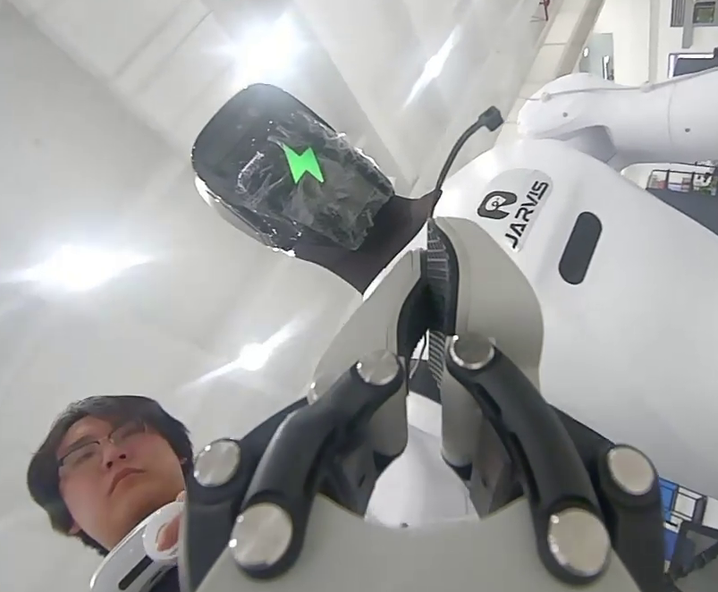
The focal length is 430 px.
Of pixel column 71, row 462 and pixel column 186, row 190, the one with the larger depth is pixel column 186, row 190.
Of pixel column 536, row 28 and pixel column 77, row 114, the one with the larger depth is pixel column 536, row 28.
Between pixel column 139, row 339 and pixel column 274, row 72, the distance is 2.60 m.
